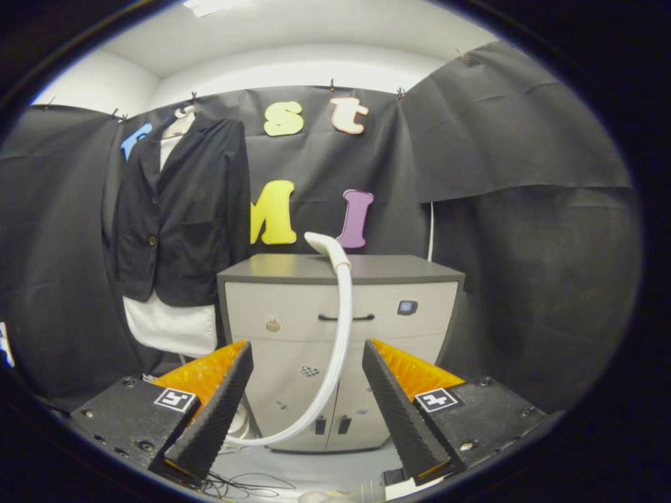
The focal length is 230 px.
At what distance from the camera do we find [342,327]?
1.163 ft

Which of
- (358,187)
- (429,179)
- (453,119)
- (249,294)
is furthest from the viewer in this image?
(358,187)

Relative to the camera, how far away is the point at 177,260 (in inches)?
17.82

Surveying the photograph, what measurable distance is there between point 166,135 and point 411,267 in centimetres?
82.9

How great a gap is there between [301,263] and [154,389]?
52.3 centimetres

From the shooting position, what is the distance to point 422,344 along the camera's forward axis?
47.0 cm

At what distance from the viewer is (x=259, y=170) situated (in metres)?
0.901

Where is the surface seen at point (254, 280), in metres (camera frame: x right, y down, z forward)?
(-0.153, 0.063, 0.415)

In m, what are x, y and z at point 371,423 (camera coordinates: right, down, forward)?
(0.136, 0.612, 0.515)

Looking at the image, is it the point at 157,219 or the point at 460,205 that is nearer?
the point at 157,219

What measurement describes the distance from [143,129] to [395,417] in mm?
1605

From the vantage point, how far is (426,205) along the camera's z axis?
0.983 meters

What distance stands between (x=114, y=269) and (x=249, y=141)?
2.722 ft

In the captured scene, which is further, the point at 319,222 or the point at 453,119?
the point at 319,222

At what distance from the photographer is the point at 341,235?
1.035 m

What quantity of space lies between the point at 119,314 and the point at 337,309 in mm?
1281

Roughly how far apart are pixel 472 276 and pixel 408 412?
2.726 feet

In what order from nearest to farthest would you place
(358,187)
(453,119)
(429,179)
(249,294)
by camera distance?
(249,294), (453,119), (429,179), (358,187)

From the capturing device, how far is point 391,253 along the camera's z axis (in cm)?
105.9

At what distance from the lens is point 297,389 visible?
0.454 m

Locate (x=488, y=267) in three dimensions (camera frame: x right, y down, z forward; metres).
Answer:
(0.531, 0.057, 0.658)

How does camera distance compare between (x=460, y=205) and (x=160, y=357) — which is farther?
(x=160, y=357)

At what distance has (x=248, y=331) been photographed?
16.70 inches
